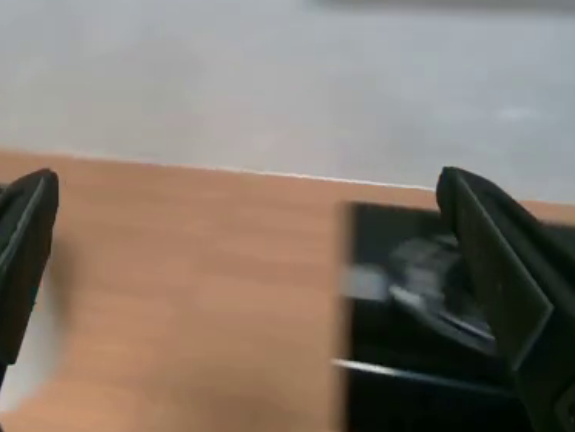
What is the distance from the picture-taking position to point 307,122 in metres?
0.880

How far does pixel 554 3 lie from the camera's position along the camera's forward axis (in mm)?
759

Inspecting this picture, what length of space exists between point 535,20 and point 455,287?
410 mm

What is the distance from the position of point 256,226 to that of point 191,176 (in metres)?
0.187

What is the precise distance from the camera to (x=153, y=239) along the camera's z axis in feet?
2.398

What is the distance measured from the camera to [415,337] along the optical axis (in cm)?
62.0

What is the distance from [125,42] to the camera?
0.810 meters

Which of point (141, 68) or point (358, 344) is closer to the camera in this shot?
point (358, 344)

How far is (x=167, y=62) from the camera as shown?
0.827m

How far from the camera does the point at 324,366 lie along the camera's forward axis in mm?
573

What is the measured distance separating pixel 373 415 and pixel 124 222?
450 mm

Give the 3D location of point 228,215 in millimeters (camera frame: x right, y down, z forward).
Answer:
(-94, -1, 800)

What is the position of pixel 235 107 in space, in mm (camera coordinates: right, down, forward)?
(-92, -189, 868)

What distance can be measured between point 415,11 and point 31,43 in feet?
2.086

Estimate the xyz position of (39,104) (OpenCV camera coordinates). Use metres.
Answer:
(-0.465, -0.210, 0.886)

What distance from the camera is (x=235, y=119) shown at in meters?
0.882

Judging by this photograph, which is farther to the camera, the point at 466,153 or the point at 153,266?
the point at 466,153

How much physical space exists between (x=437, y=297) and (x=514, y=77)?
38.2 centimetres

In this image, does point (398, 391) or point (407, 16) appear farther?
point (407, 16)

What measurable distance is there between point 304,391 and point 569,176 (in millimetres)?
640

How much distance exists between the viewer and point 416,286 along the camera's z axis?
693mm
